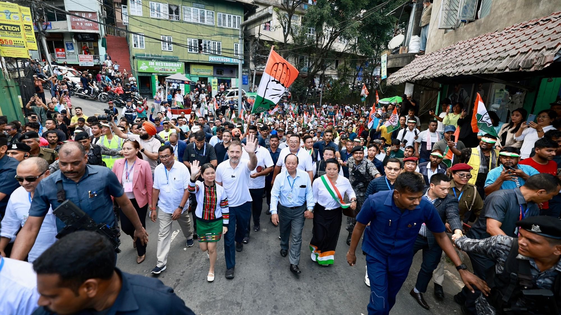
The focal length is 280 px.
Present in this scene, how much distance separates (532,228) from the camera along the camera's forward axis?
6.58 feet

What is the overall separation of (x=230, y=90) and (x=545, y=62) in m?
24.2

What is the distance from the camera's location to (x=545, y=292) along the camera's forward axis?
1.95 metres

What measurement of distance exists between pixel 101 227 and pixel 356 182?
13.8 feet

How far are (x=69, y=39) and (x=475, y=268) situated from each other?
37.9 metres

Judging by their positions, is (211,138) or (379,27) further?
(379,27)

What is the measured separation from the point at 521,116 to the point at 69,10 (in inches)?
1414

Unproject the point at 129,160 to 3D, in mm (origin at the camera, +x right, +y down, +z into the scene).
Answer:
(-2454, 41, 4477)

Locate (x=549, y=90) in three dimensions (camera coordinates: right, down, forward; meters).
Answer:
(5.76, -1.45, 5.91)

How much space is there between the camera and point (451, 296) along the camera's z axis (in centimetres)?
394

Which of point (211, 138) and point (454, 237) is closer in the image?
point (454, 237)

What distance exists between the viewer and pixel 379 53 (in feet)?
78.7

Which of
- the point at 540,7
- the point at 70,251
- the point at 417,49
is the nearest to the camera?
the point at 70,251

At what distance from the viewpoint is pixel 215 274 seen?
4.20 m

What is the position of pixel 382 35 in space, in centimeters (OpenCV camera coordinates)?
(821, -983, 2228)

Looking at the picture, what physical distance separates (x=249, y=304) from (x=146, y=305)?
2.46m

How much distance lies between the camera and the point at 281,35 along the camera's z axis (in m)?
32.9

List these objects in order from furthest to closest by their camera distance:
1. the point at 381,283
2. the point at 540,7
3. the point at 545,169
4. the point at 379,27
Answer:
the point at 379,27
the point at 540,7
the point at 545,169
the point at 381,283

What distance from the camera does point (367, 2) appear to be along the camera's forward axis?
21.2 m

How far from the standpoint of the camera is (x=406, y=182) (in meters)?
2.69

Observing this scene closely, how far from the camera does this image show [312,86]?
3125 cm

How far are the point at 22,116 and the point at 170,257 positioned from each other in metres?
12.2

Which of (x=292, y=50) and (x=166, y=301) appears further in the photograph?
(x=292, y=50)
